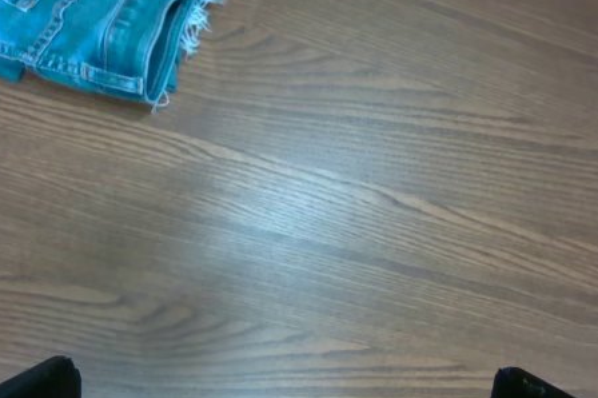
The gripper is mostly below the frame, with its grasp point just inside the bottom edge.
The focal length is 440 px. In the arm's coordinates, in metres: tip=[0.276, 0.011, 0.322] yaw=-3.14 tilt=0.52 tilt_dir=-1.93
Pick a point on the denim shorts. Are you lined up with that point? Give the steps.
Denim shorts: pixel (102, 39)
Spot straight below the gripper: (218, 272)
Error right in the picture ≈ -0.096 m
Error up in the picture ≈ 0.184 m
Picture right, in the arm's axes = (cos(yaw), sin(yaw)) = (cos(-3.14), sin(-3.14)) = (-1.000, -0.002)
Picture up, in the arm's axes = (-sin(yaw), cos(yaw)) = (0.002, -1.000)
Move = error right × picture right + error up × picture up = -0.096 × (-1.000, -0.002) + 0.184 × (0.002, -1.000) = (0.096, -0.184) m
New position = tip + move = (0.276, 0.011) + (0.096, -0.184) = (0.372, -0.173) m
Distance to move = √(0.096² + (-0.184)²) = 0.208 m
Lined up (within 0.02 m)? 0.208 ≥ 0.02, so no
